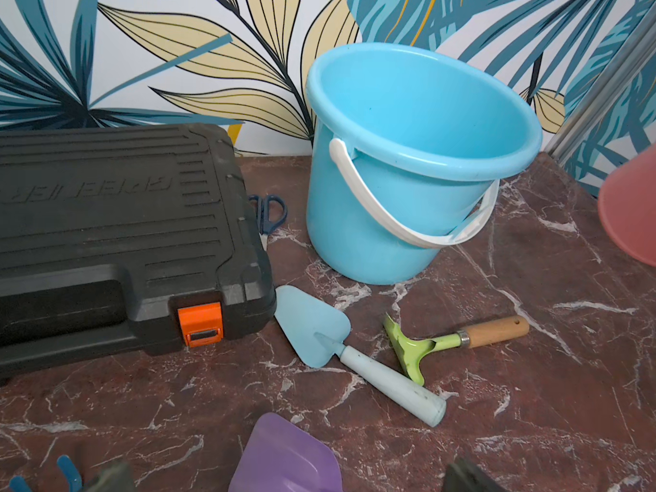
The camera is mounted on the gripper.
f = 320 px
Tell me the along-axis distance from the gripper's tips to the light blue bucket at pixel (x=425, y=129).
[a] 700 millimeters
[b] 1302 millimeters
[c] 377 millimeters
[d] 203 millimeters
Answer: [c] 377 millimeters
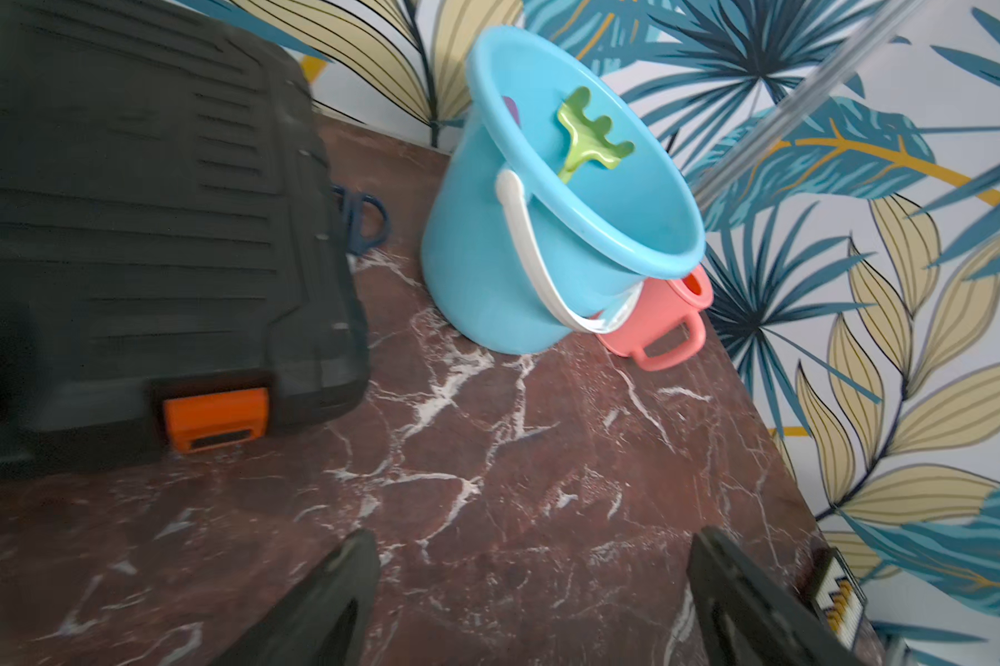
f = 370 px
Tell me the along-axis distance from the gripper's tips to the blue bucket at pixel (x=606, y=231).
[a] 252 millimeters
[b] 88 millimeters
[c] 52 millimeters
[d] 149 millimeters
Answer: [d] 149 millimeters
